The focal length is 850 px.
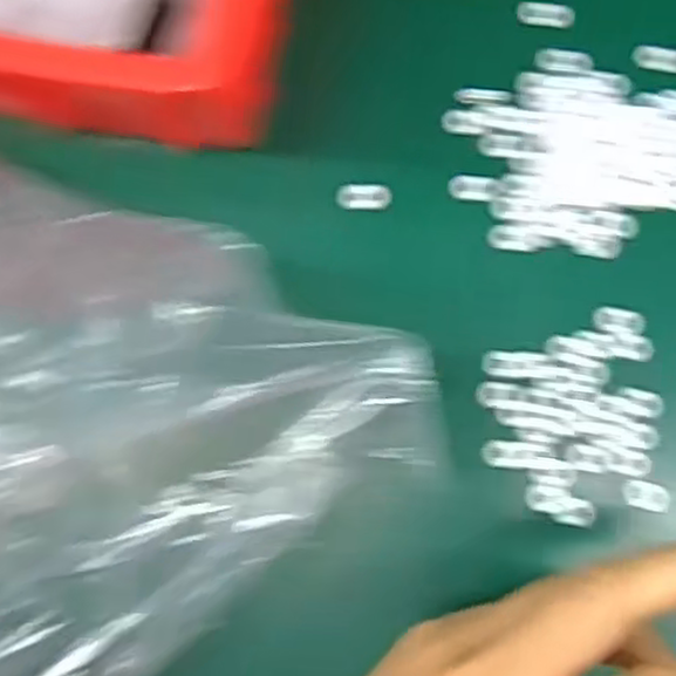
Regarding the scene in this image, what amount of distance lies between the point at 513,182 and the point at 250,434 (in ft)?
0.531

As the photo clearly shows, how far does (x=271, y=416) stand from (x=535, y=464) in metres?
0.123

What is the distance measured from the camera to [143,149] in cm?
35.7

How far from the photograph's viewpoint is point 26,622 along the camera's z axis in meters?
0.262

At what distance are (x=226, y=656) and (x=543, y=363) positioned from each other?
18.7 cm

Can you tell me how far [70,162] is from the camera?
0.359m

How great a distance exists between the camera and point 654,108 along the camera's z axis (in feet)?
1.117

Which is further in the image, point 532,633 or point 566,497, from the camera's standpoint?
point 566,497

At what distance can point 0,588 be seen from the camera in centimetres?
25.7

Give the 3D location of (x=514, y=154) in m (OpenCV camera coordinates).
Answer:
(0.074, -0.077, 0.346)

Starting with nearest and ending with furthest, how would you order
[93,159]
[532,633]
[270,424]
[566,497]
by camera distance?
[532,633], [270,424], [566,497], [93,159]

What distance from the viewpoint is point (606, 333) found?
13.09 inches

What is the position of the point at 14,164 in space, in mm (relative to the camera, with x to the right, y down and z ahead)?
(-128, -70, 357)

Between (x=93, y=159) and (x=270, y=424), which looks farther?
(x=93, y=159)

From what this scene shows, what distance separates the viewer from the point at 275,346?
0.821 ft

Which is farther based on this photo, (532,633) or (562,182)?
(562,182)

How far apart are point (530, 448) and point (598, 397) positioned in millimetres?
33

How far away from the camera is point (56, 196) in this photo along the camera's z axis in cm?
36.1

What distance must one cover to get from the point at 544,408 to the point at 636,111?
129 millimetres

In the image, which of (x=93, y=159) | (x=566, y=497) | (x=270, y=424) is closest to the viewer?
(x=270, y=424)

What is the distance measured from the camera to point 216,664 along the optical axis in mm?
382

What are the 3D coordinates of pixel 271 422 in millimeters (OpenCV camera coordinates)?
(-19, 24, 254)

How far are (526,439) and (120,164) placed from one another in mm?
198
